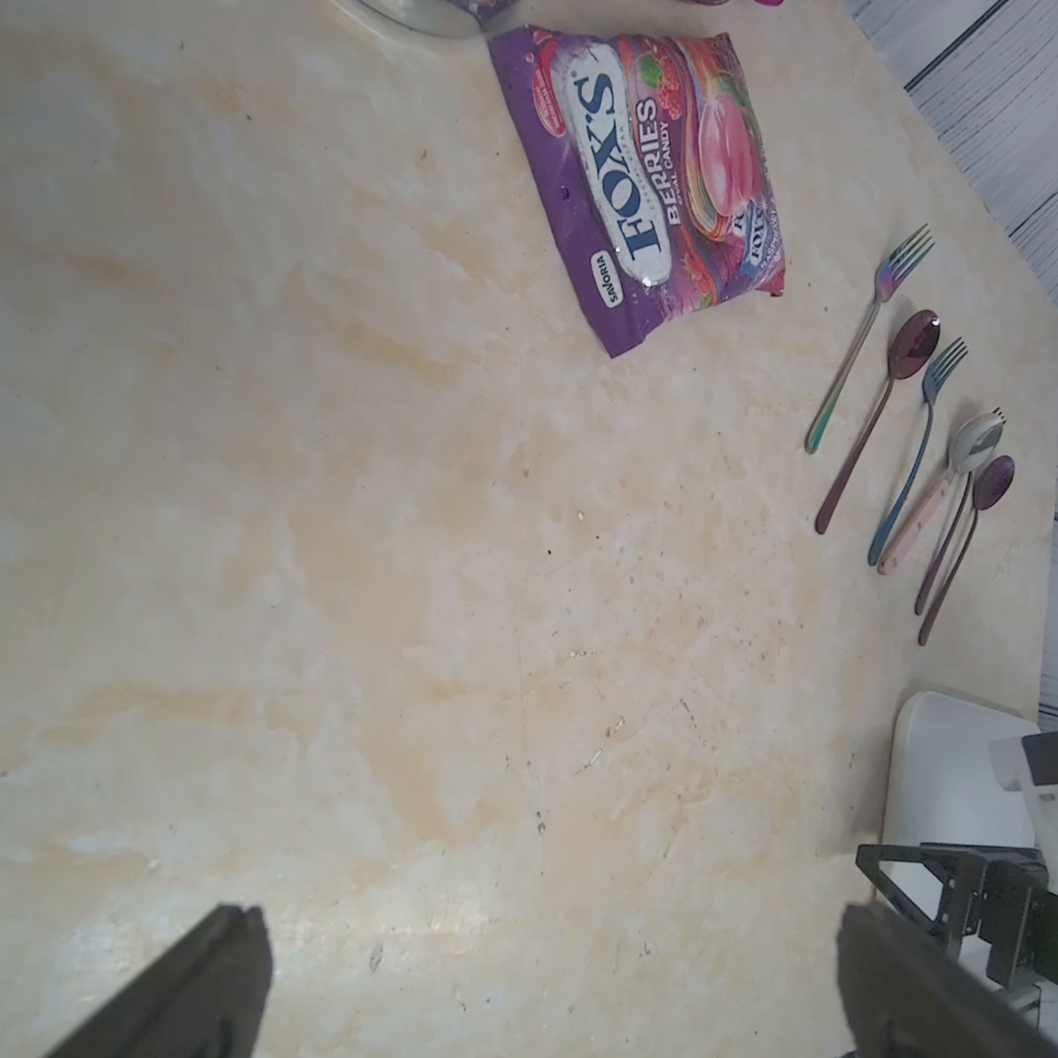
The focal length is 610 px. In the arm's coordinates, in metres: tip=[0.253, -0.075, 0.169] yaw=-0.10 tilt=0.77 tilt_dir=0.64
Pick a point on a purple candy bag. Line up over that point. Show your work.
Purple candy bag: pixel (630, 111)
Spot straight below the gripper: (277, 720)
Gap right in the image ≈ 0.141 m
Gap up in the image ≈ 0.244 m
Image right, in the arm's axes = (cos(yaw), sin(yaw)) = (cos(-0.10), sin(-0.10)) = (0.995, -0.100)
Image up, in the arm's axes = (-sin(yaw), cos(yaw)) = (0.100, 0.995)
Move = gap right × image right + gap up × image up = 0.141 × (0.995, -0.100) + 0.244 × (0.100, 0.995) = (0.165, 0.229) m
Goal = tip + move = (0.253, -0.075) + (0.165, 0.229) = (0.418, 0.154) m
Distance to move = √(0.165² + 0.229²) = 0.282 m
Already lined up (within 0.02 m)? 0.282 ≥ 0.02, so no
